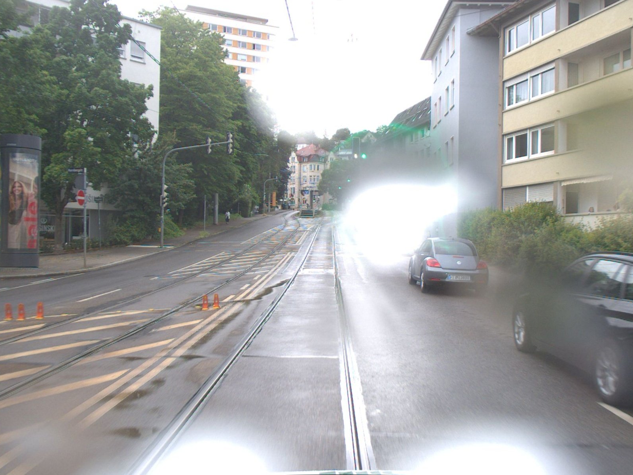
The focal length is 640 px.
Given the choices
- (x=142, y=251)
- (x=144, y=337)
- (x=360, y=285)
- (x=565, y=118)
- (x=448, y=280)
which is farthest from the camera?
(x=142, y=251)

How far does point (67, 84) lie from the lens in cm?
3271

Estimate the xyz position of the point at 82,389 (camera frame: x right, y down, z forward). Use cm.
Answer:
(-232, 144, 644)

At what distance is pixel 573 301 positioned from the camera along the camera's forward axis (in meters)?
7.31

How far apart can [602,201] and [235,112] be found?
147 feet

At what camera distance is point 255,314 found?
39.9ft

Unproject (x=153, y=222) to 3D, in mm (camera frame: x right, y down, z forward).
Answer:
(-10857, -944, 42938)

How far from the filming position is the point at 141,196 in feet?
143

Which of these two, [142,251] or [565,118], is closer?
[565,118]

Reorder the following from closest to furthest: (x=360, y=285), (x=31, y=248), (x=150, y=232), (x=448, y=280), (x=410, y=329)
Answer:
(x=410, y=329)
(x=448, y=280)
(x=360, y=285)
(x=31, y=248)
(x=150, y=232)

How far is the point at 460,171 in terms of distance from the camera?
36521mm

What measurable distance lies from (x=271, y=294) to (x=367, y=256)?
623 inches

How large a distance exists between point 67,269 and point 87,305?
11464 mm

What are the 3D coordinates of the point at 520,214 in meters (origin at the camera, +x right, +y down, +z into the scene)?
(7.83, -0.83, 24.24)

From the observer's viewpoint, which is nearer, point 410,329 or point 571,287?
point 571,287

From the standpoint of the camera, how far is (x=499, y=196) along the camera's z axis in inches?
1346

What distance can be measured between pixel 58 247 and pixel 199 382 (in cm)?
3169

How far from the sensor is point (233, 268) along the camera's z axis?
2425 cm

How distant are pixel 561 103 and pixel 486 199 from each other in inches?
321

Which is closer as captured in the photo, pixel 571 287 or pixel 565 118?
pixel 571 287

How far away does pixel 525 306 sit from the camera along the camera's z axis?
29.5ft

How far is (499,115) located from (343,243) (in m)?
12.8

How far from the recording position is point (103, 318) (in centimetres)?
1179
